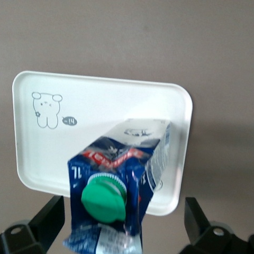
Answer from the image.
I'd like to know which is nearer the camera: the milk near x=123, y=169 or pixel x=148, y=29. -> milk near x=123, y=169
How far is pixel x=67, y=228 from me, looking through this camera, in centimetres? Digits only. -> 41.6
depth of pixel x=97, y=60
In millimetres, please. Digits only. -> 331
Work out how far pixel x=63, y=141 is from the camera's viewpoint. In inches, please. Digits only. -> 14.8
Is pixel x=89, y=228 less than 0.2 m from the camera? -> Yes.
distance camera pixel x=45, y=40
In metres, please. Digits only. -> 0.348
